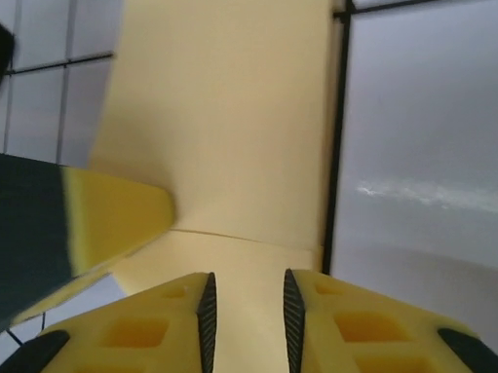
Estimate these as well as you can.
the yellow paper at (223, 106) alignment move from the gripper axis: Left by 10 mm; up by 19 mm
remaining gripper advance to the yellow paper at (223, 106): 76 mm
